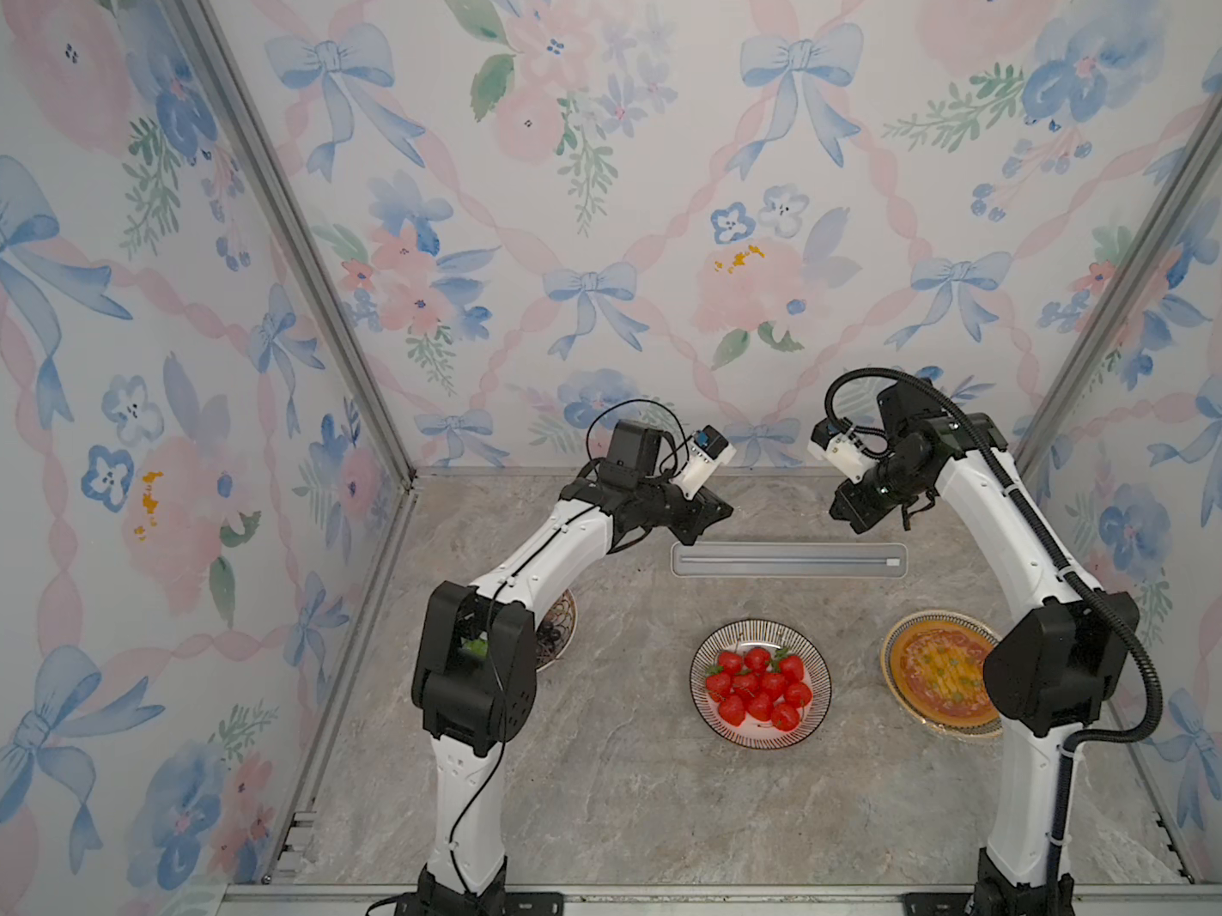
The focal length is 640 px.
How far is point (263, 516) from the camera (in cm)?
84.2
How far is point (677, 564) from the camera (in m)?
0.965
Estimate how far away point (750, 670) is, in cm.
94.0
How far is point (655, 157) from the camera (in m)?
0.848
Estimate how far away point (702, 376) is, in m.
1.111
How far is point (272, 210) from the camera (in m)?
0.854
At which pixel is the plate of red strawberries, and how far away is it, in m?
(756, 683), 0.925 m
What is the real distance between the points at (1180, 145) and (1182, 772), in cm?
82.4
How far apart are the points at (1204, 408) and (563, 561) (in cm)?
84.9
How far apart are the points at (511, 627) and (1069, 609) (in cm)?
46.4
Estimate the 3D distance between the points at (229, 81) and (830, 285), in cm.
80.6
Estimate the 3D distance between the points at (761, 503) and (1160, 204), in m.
0.708
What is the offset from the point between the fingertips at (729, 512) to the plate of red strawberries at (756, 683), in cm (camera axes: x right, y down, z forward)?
3.9, 24.7, 0.7
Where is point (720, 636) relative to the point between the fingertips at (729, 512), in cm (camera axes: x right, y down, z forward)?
-0.9, 18.7, 5.7
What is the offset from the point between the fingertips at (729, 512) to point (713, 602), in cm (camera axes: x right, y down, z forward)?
-1.5, 14.3, 13.8
